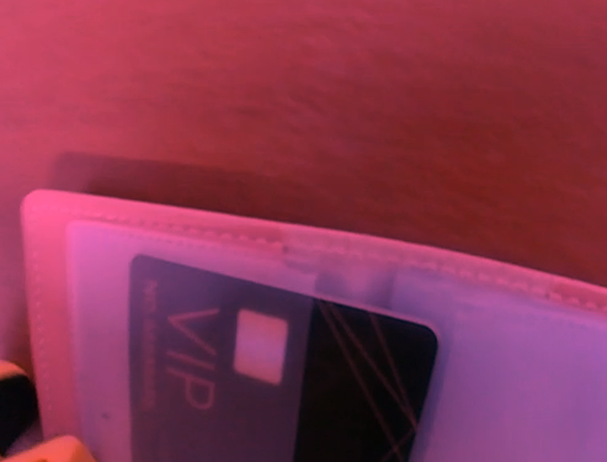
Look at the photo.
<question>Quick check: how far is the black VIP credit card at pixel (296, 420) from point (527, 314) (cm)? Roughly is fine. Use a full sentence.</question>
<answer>The real-world distance between the black VIP credit card at pixel (296, 420) and point (527, 314) is approximately 4cm.</answer>
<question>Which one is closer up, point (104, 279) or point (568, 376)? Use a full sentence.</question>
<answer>In this photo, of point (104, 279) and point (568, 376), the one closer to the camera is point (568, 376).</answer>
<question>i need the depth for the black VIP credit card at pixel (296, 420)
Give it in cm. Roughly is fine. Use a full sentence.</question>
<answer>The black VIP credit card at pixel (296, 420) sits 9cm from the camera.</answer>
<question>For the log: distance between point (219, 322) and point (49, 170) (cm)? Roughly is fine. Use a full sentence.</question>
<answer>In the real scene, point (219, 322) and point (49, 170) are separated by 6cm, point to point.</answer>
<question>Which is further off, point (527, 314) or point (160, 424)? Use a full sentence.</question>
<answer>When point (527, 314) and point (160, 424) are compared by camera distance, the farther is point (160, 424).</answer>
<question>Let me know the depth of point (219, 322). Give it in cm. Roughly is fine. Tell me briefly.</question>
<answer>Point (219, 322) is at a depth of 9cm.</answer>
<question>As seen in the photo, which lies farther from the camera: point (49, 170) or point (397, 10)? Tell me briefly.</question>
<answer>For point (49, 170) versus point (397, 10), the deeper object is point (49, 170).</answer>
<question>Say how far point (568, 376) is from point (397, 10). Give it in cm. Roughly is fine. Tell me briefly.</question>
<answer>Point (397, 10) lies at a distance from point (568, 376) of about 7cm.</answer>
